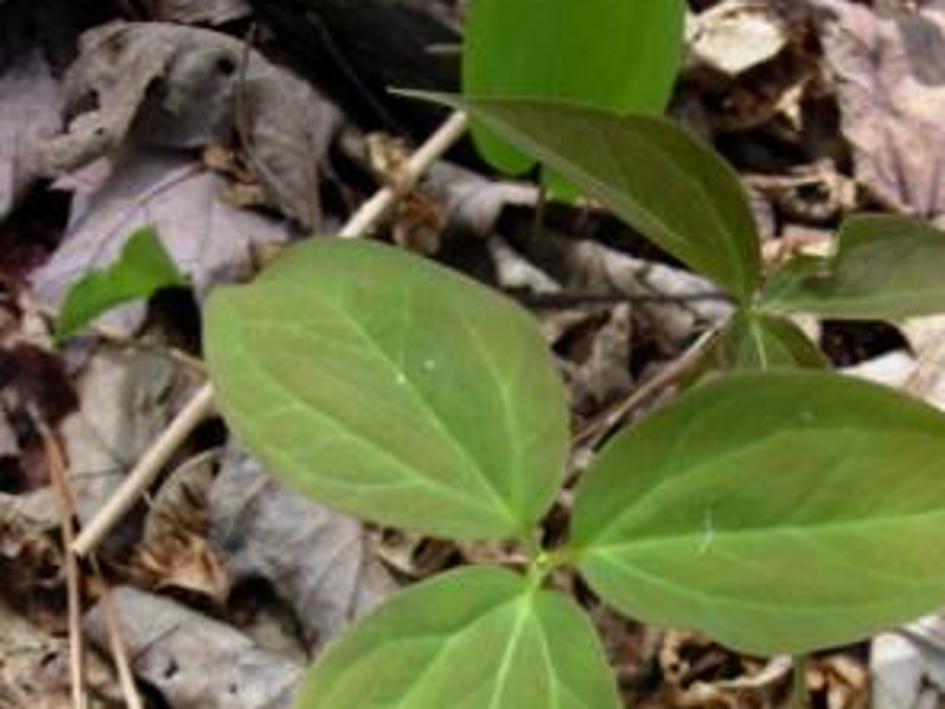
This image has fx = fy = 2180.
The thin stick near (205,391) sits 17 in from the camera.
